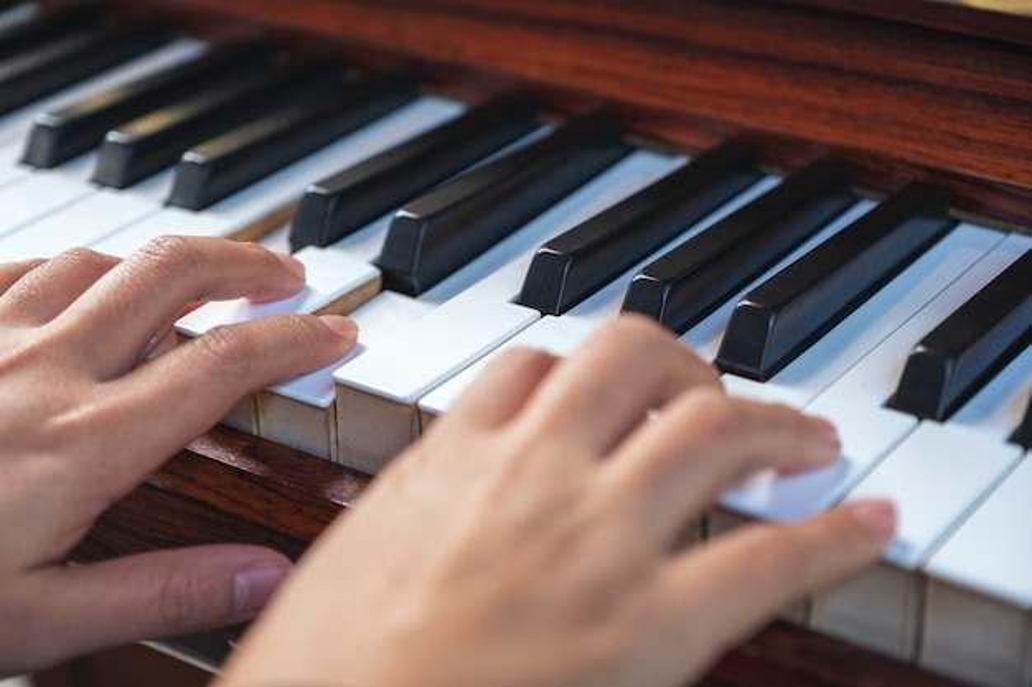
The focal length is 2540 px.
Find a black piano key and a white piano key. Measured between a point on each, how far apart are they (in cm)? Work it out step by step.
Black piano key: at (134, 101), depth ≈ 73.3 cm
White piano key: at (282, 185), depth ≈ 68.3 cm
Difference in the image plane ≈ 5.5 cm
Depth difference = 73.3 - 68.3 = 5.0 cm
Straight-line distance = √(difference in the image plane² + depth difference²) = √(5.5² + 5.0²) = 7.4 cm
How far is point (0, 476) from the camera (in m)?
0.532
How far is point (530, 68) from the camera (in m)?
0.713
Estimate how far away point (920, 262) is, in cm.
61.5
